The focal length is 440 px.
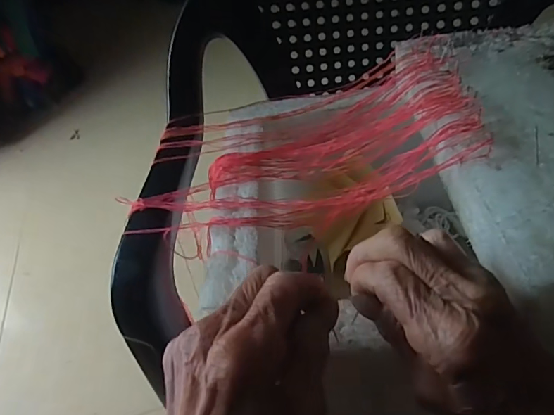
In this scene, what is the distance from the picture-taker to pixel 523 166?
25.8cm

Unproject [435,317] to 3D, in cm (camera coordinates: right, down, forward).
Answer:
(6.6, 4.6, 18.2)

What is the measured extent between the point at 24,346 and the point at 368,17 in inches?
35.30

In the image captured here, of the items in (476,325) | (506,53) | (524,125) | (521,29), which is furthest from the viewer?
(521,29)

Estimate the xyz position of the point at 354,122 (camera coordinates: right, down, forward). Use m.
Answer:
(0.065, -0.072, 0.370)

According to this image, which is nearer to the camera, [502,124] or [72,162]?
[502,124]

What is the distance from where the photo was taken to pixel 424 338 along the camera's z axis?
0.594 feet

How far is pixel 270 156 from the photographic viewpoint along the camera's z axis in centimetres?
37.6

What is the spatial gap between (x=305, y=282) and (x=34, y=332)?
0.919m

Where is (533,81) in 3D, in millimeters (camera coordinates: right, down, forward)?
(191, -93, 325)

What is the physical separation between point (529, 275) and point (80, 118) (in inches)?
61.83

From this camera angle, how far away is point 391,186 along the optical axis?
30.4 cm

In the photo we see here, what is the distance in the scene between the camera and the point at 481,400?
18.1 centimetres

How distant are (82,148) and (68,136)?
0.212ft

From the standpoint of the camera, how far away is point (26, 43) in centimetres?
154.9

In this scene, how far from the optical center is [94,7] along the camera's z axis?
1.819 meters

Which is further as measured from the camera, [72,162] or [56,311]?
[72,162]

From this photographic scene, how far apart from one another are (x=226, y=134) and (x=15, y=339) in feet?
2.528

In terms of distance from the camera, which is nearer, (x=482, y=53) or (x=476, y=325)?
(x=476, y=325)

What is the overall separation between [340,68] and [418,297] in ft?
1.226

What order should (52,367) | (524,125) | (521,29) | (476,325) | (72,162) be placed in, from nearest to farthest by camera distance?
(476,325), (524,125), (521,29), (52,367), (72,162)

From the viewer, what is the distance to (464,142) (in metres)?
0.281

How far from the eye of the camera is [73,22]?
5.727 feet
